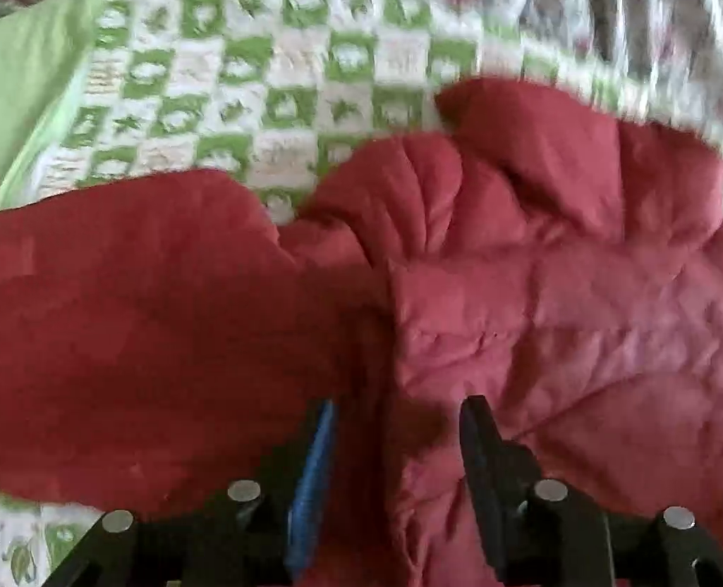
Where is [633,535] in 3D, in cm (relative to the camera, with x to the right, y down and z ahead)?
(5.2, 4.8, 6.3)

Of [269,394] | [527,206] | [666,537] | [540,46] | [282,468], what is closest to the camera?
[666,537]

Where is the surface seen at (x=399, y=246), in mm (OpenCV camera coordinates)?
(19, -24, 221)

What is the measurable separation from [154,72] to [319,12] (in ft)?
0.472

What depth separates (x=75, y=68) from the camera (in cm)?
27.8

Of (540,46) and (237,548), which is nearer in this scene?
(237,548)

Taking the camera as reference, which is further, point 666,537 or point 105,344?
point 105,344

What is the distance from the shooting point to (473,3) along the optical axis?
30.1 cm

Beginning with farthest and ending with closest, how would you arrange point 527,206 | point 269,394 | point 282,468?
point 527,206, point 269,394, point 282,468

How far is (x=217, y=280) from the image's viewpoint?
18.9 centimetres

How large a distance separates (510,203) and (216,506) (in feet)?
0.786

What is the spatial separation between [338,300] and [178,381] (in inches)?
3.10

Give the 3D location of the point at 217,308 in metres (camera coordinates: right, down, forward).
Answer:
(-0.064, 0.006, 0.186)

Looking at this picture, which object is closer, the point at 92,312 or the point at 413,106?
the point at 92,312

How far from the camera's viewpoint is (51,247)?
7.59 inches

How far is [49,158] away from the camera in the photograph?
267mm

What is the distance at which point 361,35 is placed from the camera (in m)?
0.305

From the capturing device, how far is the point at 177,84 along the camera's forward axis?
0.302m

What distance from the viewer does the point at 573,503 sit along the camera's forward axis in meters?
0.069

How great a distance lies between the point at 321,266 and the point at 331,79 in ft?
0.648

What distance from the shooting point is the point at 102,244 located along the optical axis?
19.5 cm

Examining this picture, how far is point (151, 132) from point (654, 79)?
0.499 meters

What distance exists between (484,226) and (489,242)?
0.010 metres
